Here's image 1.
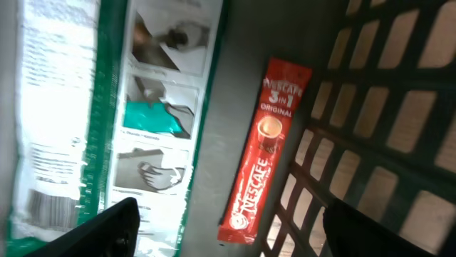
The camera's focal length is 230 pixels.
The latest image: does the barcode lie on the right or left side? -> Left
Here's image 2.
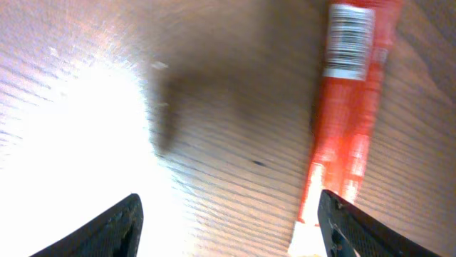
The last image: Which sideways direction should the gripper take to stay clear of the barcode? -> Left
